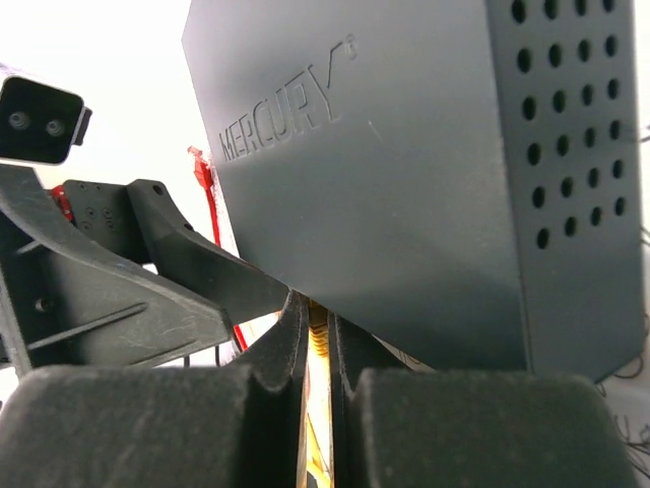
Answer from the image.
What's the depth of the surface at column 298, row 299 in this frame? I need it in millimetres.

approximately 130 mm

How far is the switch at pixel column 386, row 183 from where the picture was taken? I need it in millimetres.

approximately 65 mm

How far from the camera would you say the surface at column 86, row 357 is? I need it in millimetres.

approximately 166 mm

From the camera's point of view, is the surface at column 45, row 326 or the surface at column 249, row 278 farther away?

the surface at column 249, row 278

The surface at column 302, row 102: how much farther than the surface at column 454, row 137? I need it in millimetres.

approximately 32 mm

Estimate how far from the lens the surface at column 276, row 292 is. I need it in millimetres.

approximately 202 mm

Estimate the true distance between the switch at pixel column 386, row 183 and the surface at column 45, row 326. I need it in millimetres.

approximately 165 mm

Estimate the real-world distance between the surface at column 249, row 278 and the surface at column 276, row 292. I need it in millimetres.

approximately 17 mm

